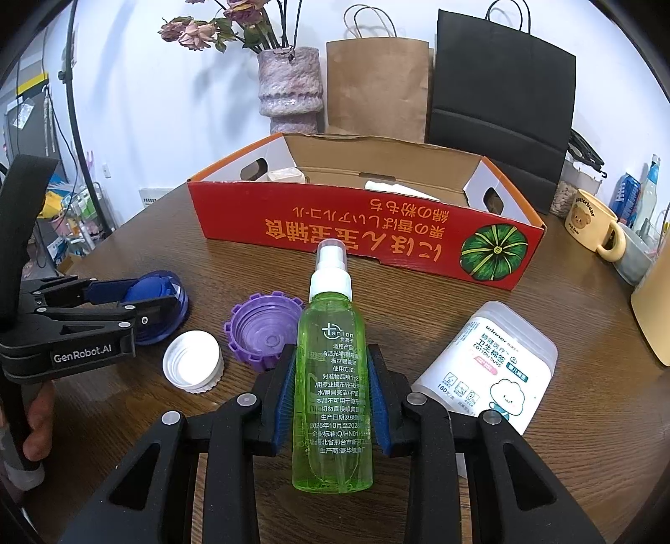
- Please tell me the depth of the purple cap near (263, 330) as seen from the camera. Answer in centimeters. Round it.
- 15 centimeters
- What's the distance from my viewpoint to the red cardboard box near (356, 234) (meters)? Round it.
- 0.20 meters
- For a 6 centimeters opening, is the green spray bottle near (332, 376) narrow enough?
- Yep
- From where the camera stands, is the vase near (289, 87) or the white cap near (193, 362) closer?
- The white cap
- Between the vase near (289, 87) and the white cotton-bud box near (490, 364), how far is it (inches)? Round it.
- 20 inches
